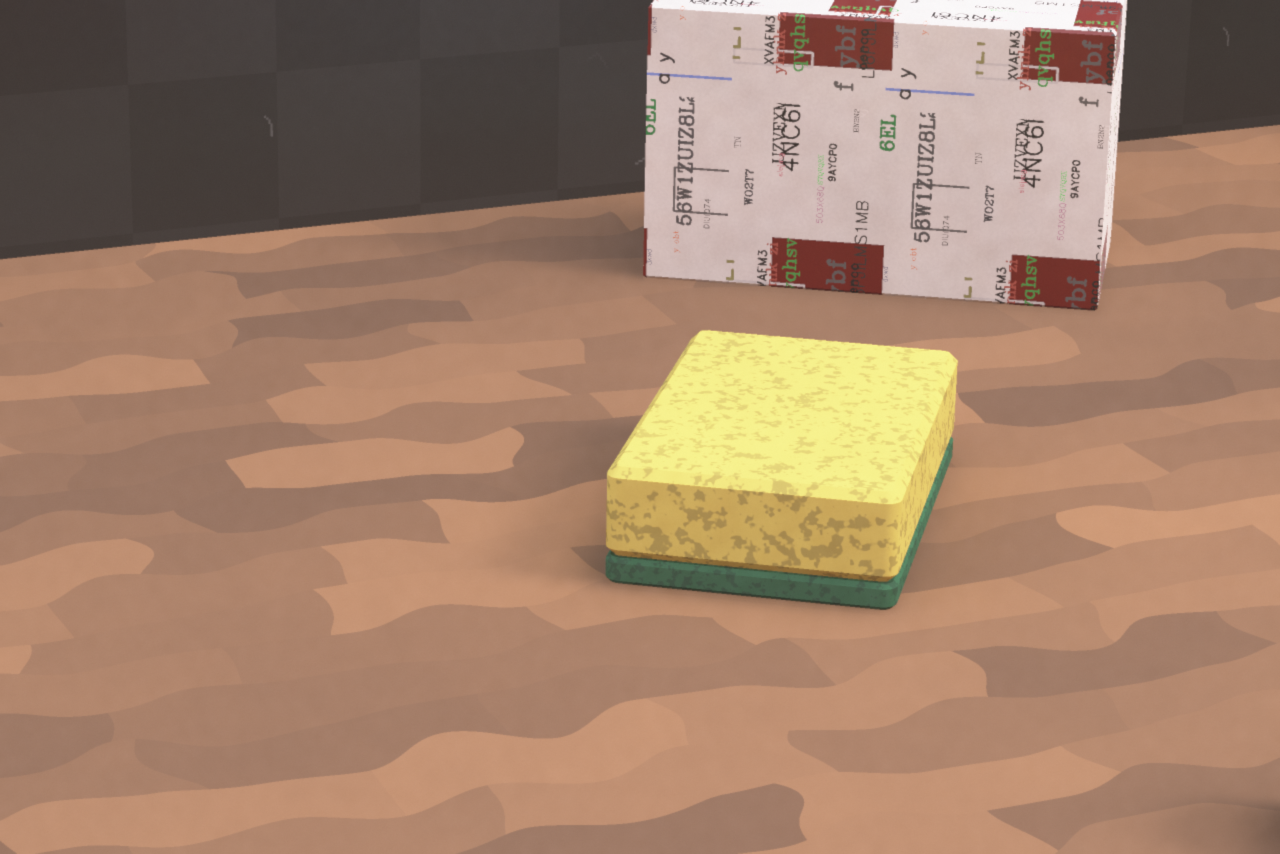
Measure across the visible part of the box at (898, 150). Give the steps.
Actual span ~ 12.4 cm
Opposite edges: (646, 145), (1115, 155)
Span in pixels = sqrt((1115 - 646)**2 + (155 - 145)**2) = 469 px
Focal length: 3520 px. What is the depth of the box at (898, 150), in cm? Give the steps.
Depth = focal length * actual span / span in pixels = 3520 * 12.4 / 469 = 93.1 cm
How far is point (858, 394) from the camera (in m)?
0.788
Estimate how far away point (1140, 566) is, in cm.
76.6
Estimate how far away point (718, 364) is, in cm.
80.5
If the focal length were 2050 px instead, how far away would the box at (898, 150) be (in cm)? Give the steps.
Depth = focal length * actual span / span in pixels = 2050 * 12.4 / 469 = 54.2 cm
